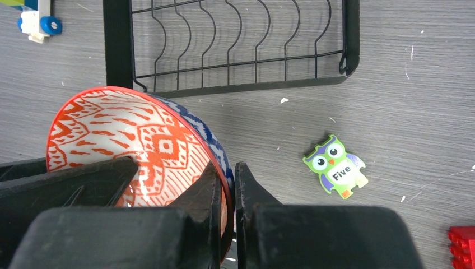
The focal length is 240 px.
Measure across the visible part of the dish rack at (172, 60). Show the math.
Actual span ≈ 28.7 cm
Edge pixels: (105, 49), (359, 49)
Span in the image = 359 − 105 = 254 px
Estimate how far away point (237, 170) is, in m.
0.122
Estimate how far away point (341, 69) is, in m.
0.292
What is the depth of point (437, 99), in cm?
27.2
